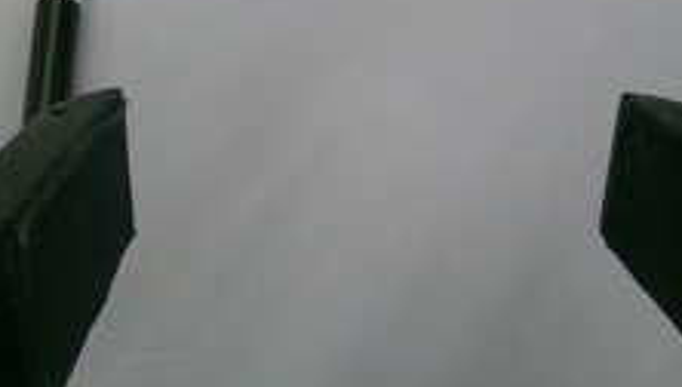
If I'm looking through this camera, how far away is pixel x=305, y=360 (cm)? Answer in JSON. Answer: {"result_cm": 18.1}
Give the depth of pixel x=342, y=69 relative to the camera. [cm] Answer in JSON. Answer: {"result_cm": 19.6}
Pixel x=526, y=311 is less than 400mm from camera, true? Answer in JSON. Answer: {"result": true}
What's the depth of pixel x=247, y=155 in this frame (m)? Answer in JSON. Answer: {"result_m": 0.186}
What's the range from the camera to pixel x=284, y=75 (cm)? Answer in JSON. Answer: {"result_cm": 19.2}
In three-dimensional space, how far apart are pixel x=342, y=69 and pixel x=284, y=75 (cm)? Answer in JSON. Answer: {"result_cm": 1.8}
